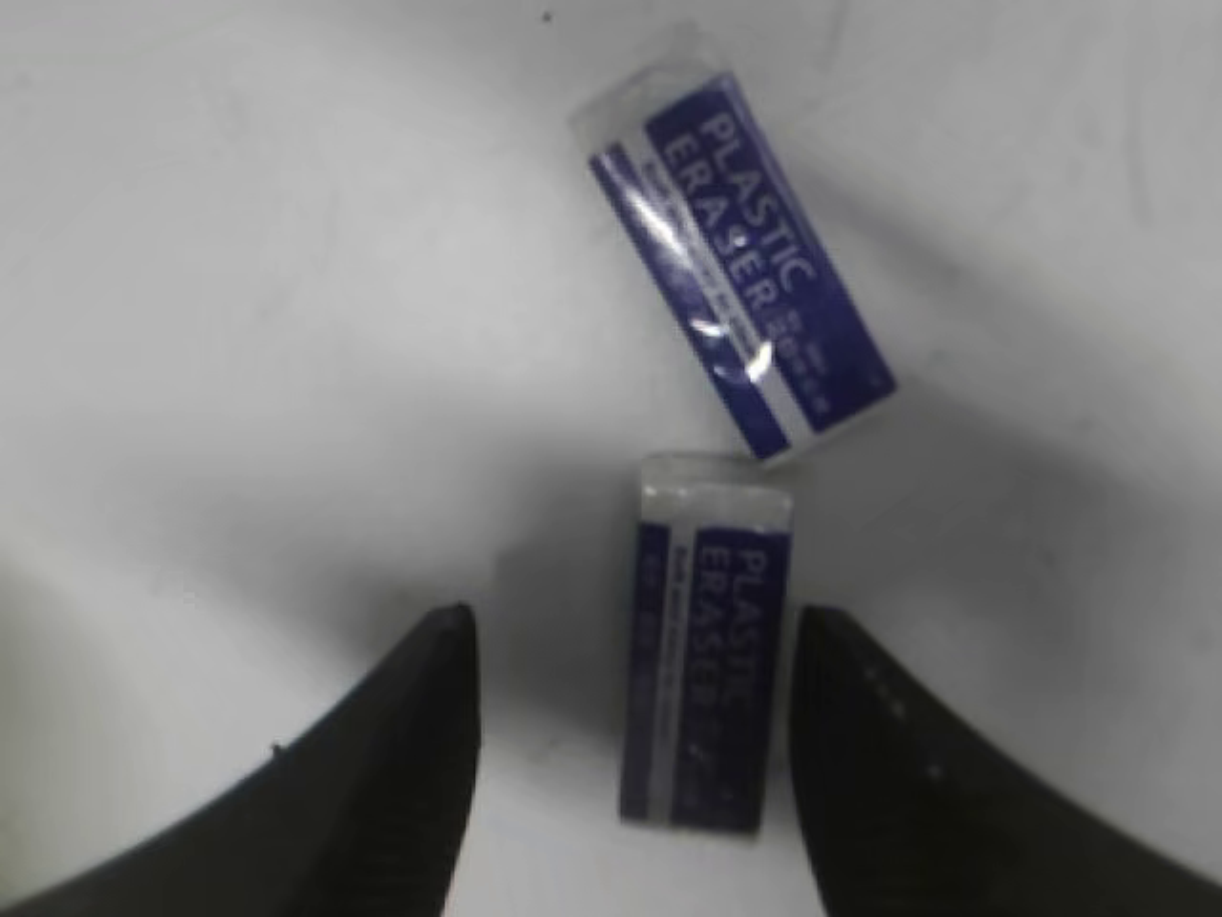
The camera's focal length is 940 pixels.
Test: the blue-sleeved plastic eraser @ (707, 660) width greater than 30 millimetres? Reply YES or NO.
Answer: NO
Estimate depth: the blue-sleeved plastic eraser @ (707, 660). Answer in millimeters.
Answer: 124
